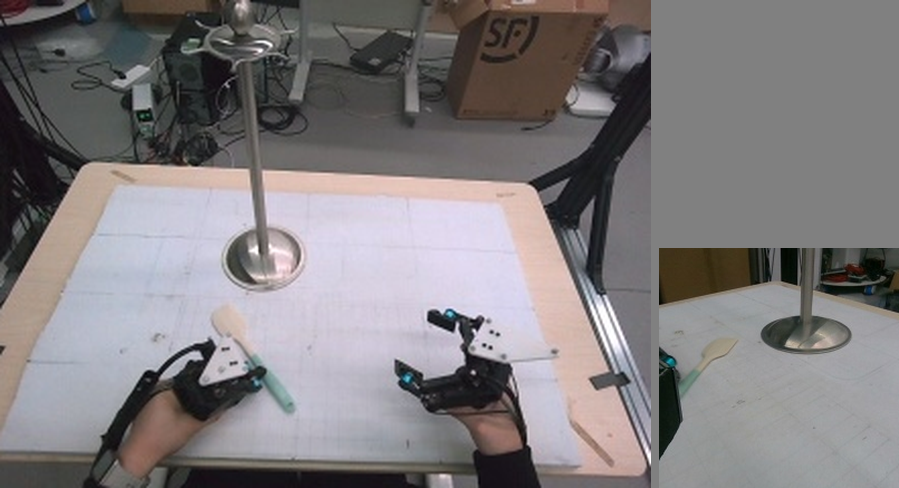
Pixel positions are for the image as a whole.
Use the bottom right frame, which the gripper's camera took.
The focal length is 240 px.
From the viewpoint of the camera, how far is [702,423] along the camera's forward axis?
0.762ft

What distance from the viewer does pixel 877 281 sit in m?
2.87

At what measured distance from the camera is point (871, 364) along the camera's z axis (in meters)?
0.32

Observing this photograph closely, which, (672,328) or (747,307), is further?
(747,307)

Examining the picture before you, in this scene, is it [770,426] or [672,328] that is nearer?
[770,426]

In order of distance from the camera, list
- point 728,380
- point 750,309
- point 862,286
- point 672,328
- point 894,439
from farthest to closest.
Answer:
point 862,286
point 750,309
point 672,328
point 728,380
point 894,439

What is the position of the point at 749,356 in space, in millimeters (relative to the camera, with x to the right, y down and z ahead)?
(-42, -16, 345)

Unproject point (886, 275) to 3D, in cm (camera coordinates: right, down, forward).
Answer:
(129.7, -112.5, 298.0)

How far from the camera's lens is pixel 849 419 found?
9.27 inches

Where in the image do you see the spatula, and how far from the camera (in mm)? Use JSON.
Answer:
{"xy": [716, 351], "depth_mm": 363}

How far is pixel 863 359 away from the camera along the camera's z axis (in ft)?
1.09

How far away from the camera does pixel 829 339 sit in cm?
37.0

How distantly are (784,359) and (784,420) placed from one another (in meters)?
0.12

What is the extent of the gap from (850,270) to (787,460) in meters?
3.13

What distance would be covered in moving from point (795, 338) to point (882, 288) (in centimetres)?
306.1

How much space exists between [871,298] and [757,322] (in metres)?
2.60

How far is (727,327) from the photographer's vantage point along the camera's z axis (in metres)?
0.44

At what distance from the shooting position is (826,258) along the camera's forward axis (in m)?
3.07
